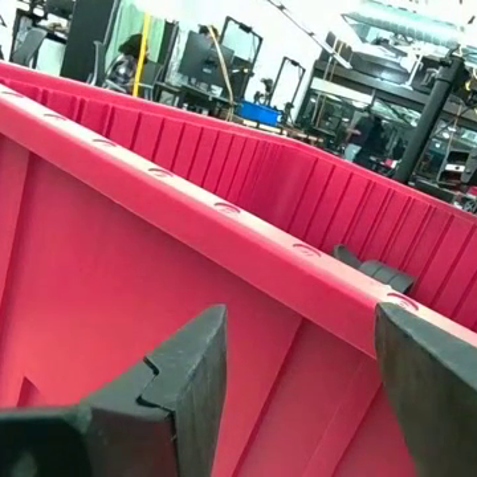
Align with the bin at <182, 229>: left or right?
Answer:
left
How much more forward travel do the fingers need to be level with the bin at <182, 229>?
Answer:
about 1.9 inches
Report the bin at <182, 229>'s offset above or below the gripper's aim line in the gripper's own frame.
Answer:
up 0.3 inches
